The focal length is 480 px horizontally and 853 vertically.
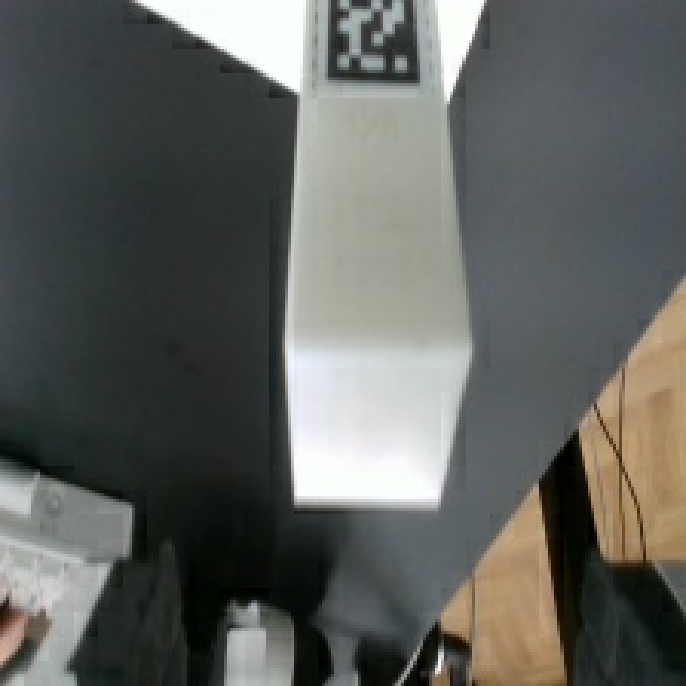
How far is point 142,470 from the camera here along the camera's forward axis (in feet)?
1.199

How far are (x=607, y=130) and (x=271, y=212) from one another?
0.540 feet

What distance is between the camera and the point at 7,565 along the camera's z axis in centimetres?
35.9

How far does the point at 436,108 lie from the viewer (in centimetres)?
9.8

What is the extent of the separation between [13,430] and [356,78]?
1.145 ft

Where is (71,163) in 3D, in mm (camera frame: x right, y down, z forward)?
(-137, -49, 241)

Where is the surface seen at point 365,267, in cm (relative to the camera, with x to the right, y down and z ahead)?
(0.3, -0.7, 8.2)

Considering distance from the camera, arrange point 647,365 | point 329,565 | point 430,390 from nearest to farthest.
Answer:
point 430,390, point 329,565, point 647,365

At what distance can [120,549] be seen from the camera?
1.246 ft

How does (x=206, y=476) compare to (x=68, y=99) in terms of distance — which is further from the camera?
(x=206, y=476)

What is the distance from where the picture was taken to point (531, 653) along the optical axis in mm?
2304

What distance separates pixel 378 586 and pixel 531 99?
0.301 m

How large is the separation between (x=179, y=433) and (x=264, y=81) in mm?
181

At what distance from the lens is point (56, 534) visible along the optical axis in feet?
1.186

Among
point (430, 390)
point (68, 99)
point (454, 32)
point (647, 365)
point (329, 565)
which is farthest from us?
point (647, 365)

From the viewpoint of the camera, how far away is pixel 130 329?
29.5 centimetres

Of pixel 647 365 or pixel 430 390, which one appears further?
pixel 647 365

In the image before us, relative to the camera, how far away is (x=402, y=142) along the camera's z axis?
0.094 meters

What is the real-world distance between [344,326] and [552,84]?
17.8 cm

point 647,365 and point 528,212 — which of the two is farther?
point 647,365

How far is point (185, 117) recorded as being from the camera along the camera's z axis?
228 millimetres

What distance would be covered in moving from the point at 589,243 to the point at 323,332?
22.6 cm

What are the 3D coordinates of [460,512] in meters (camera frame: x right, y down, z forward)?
(0.090, 0.078, 0.384)
